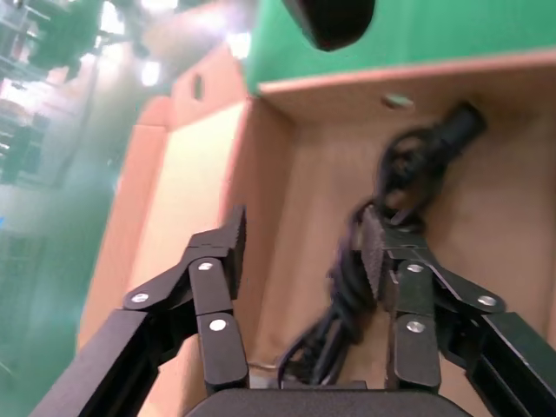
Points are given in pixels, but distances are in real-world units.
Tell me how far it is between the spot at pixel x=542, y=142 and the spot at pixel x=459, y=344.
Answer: 0.132 metres
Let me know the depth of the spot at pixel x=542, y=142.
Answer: 0.188 metres
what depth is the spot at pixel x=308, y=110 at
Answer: 0.256 metres
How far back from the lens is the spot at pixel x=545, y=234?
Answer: 0.180 metres
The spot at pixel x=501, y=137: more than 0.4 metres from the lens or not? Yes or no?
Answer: No
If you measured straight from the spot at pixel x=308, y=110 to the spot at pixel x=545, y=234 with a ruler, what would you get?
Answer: 0.154 metres
